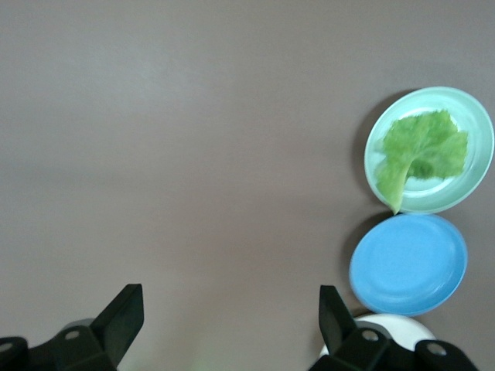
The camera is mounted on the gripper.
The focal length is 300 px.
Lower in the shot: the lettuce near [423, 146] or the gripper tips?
The gripper tips.
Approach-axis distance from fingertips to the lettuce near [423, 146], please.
~31.1cm.
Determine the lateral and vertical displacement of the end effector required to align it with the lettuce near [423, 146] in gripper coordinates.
Right by 28.1cm, then up by 10.2cm.
